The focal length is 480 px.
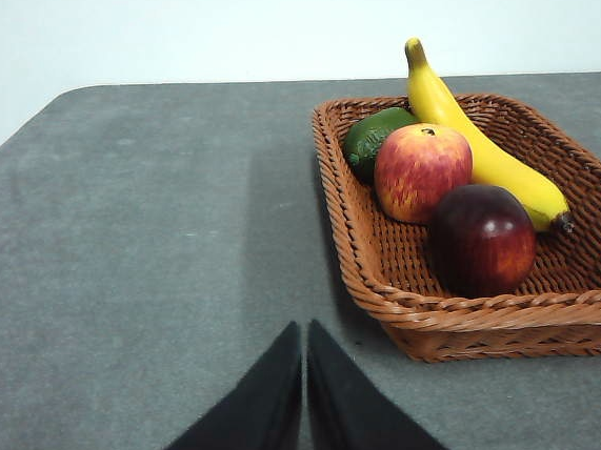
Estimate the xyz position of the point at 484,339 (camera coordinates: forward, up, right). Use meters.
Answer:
(0.242, -0.058, 0.093)

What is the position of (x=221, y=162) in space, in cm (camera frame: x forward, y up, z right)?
(47.4, 6.2, -7.8)

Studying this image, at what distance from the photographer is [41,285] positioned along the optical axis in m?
0.320

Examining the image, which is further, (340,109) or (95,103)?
(95,103)

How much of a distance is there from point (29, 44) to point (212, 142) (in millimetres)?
333

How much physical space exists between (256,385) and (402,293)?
0.139 meters

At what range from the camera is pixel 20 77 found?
666 mm

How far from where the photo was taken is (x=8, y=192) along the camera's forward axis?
0.424m

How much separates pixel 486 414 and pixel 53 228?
33.0cm

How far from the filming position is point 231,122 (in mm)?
566

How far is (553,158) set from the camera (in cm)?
36.6

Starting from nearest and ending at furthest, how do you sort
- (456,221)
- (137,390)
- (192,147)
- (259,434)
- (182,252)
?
(259,434) → (137,390) → (456,221) → (182,252) → (192,147)

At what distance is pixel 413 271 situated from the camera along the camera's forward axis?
314 mm

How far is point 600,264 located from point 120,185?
0.380 meters

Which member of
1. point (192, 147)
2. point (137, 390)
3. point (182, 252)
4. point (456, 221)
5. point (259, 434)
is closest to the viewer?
point (259, 434)

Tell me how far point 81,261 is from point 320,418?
29.0 centimetres

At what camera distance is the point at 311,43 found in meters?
0.668

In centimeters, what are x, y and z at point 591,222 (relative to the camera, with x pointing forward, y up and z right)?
(31.4, 0.2, 19.1)

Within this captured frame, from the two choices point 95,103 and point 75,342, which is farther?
point 95,103

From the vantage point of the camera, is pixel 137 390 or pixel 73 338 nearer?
pixel 137 390

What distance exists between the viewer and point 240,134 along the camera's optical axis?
0.534 meters

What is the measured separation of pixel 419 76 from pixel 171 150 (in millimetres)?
257

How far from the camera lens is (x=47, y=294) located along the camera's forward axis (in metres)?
0.312
